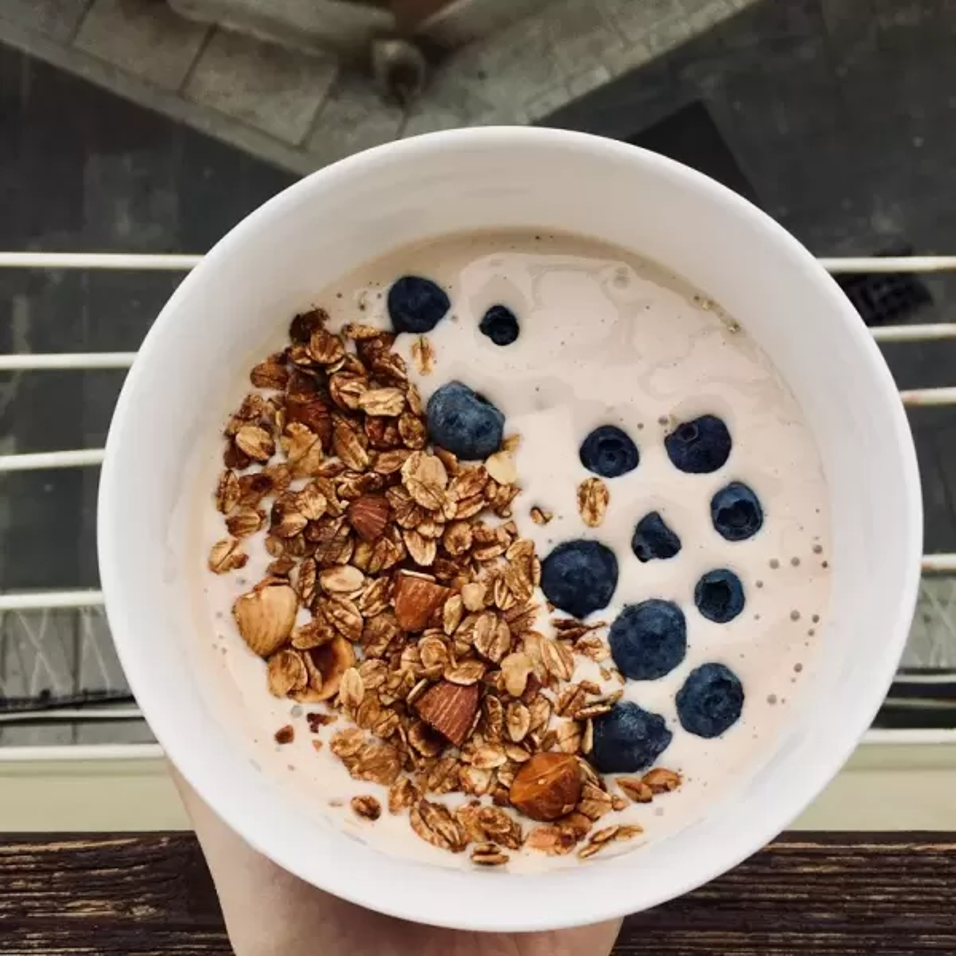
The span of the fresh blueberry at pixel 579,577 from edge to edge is 15 mm.
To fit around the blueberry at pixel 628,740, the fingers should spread 15 mm.
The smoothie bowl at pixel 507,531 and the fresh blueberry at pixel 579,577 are 17 mm apart.
